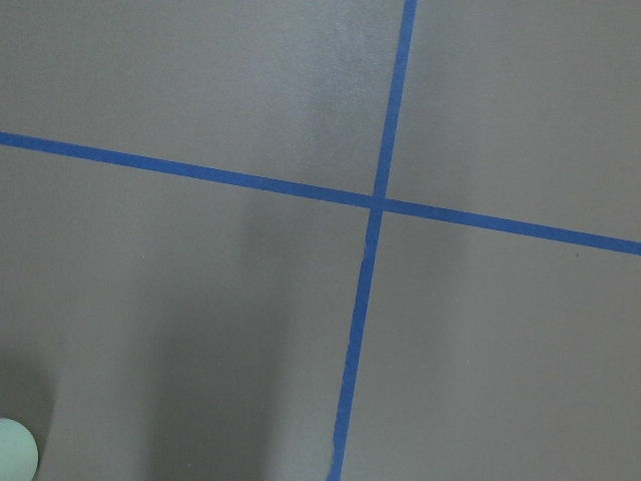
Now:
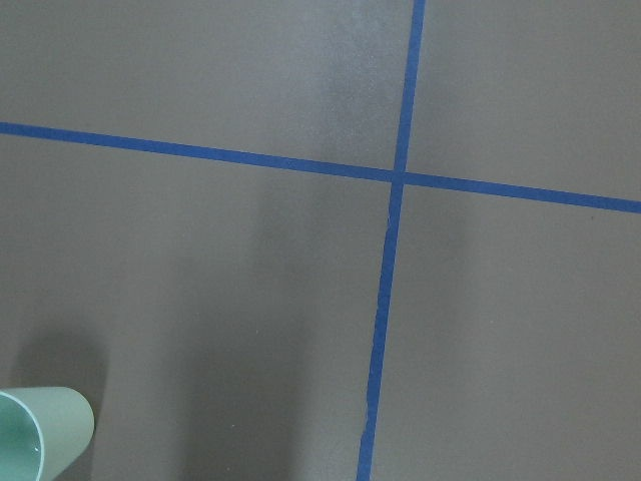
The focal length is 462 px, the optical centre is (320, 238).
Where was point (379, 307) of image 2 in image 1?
[351, 341]
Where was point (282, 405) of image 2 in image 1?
[244, 443]
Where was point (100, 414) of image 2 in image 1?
[47, 447]
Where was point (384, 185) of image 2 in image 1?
[362, 211]
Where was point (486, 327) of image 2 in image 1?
[462, 366]
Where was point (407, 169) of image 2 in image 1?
[387, 195]
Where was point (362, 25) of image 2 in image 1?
[346, 37]
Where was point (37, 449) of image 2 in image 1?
out of view
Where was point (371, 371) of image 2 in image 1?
[339, 409]
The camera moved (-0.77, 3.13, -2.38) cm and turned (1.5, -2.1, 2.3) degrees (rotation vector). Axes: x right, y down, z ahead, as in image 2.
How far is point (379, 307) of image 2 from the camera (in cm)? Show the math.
Same point in image 1: (351, 341)
Lens distortion: small
Corrected for the turn = (351, 341) rotated by (-1.5, 2.1, -2.3) degrees = (373, 352)
Parallax in y = 352 - 307 = 45 px
Pixels from centre = 352 - 238 = 114 px
Depth = (focal length * move down - pixels from centre * move ahead) / parallax = (462 * 3.13 - 114 * (-2.38)) / 45 = (1446.06 - (-271.32)) / 45 = 1717.38 / 45 = 38.2 cm
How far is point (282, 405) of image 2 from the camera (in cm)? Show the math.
Same point in image 1: (244, 443)
Lens distortion: small
Corrected for the turn = (244, 443) rotated by (-1.5, 2.1, -2.3) degrees = (269, 459)
Parallax in y = 459 - 405 = 54 px
Pixels from centre = 459 - 238 = 221 px
Depth = (focal length * move down - pixels from centre * move ahead) / parallax = (462 * 3.13 - 221 * (-2.38)) / 54 = (1446.06 - (-525.98)) / 54 = 1972.04 / 54 = 36.5 cm
